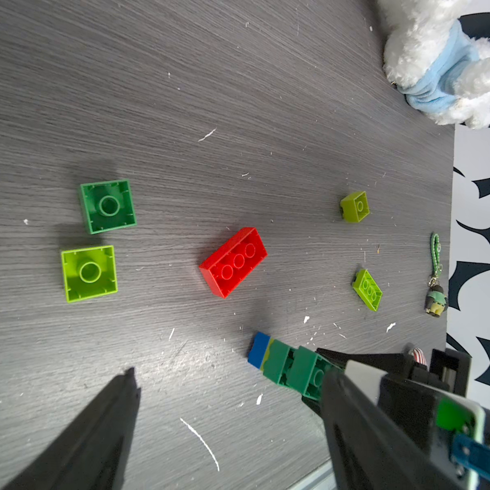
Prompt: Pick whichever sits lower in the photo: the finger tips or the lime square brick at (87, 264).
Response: the finger tips

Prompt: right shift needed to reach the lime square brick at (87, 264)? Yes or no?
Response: no

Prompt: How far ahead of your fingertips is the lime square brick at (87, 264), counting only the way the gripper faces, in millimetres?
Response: 94 mm

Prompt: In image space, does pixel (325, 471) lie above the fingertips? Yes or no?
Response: no

